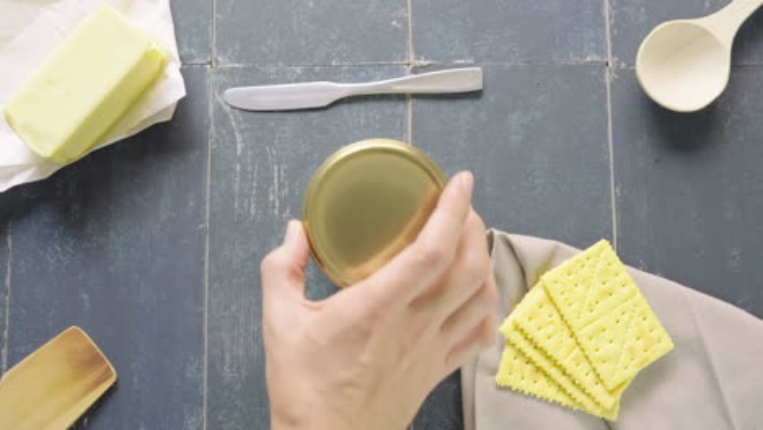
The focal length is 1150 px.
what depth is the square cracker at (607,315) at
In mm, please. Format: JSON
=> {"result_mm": 838}
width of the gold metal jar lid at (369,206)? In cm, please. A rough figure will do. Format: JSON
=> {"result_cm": 9}
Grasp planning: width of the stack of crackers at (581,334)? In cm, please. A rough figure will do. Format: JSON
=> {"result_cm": 11}
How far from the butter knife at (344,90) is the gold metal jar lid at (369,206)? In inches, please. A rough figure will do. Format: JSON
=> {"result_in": 8}
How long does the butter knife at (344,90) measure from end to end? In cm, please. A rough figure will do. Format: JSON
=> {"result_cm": 20}
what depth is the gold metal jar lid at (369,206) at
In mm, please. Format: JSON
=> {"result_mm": 709}
